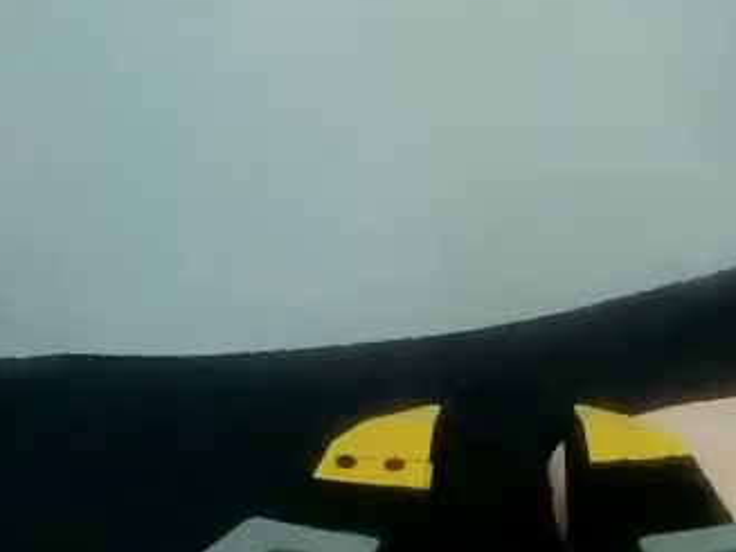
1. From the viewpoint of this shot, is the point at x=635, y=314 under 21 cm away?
no
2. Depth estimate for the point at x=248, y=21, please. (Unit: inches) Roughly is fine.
Estimated at 15 in.
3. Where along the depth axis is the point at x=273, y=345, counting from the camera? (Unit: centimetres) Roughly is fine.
Close to 45 cm.
